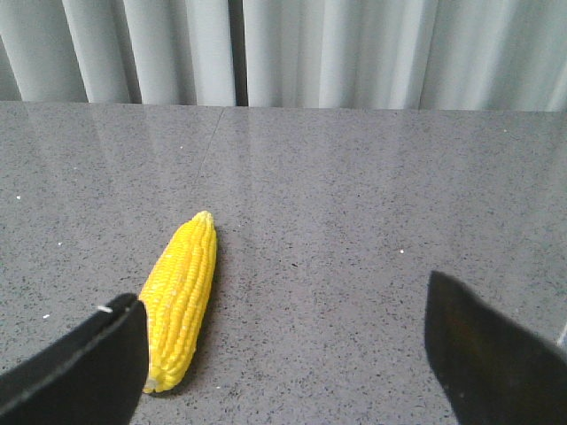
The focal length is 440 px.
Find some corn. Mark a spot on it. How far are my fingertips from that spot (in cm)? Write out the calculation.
Where the fingertips would meet: pixel (292, 321), depth ~ 11.7 cm
Corn: pixel (175, 291), depth ~ 32.1 cm
Forward = object depth - fingertip depth = 32.1 - 11.7 = 20.4 cm
Right of the fingertips ~ -8.0 cm
Down from the fingertips ~ 3.4 cm
Straight-line distance = sqrt(forward**2 + right**2 + down**2) = sqrt(20.4**2 + (-8.0)**2 + 3.4**2) = 22.2 cm
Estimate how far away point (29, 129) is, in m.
0.634
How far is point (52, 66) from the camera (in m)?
0.708
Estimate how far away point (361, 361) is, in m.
0.328
